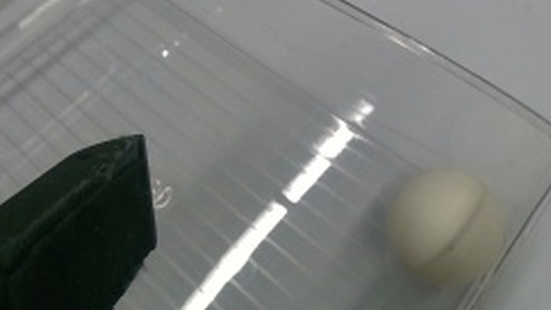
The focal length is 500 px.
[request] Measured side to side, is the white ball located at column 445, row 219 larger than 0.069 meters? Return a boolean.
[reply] False
